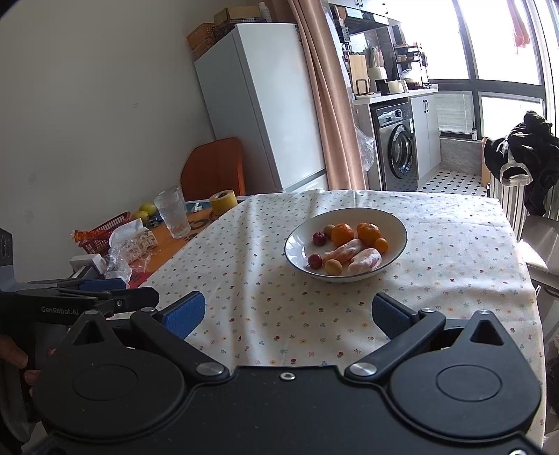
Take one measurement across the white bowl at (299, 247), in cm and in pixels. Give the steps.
Real size ≈ 20.1 cm
Opposite edges: (286, 257), (406, 233)
Size in pixels = sqrt((406 - 286)^2 + (257 - 233)^2) = 122 px
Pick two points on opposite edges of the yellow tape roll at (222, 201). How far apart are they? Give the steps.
Real size ≈ 8.1 cm
Opposite edges: (212, 208), (234, 194)
Size in pixels = sqrt((234 - 212)^2 + (208 - 194)^2) = 26 px
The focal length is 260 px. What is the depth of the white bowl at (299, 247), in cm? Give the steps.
Depth = focal length * real size / size in pixels = 260 * 20.1 / 122 = 42.8 cm
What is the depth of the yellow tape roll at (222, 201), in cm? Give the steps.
Depth = focal length * real size / size in pixels = 260 * 8.1 / 26 = 81.0 cm
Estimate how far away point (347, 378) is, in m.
0.054
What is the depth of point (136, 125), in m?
1.212
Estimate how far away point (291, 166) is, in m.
1.289
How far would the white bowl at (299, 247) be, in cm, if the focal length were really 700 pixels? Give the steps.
Depth = focal length * real size / size in pixels = 700 * 20.1 / 122 = 115.3 cm
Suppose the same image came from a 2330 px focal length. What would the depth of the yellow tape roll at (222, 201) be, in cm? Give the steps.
Depth = focal length * real size / size in pixels = 2330 * 8.1 / 26 = 725.9 cm
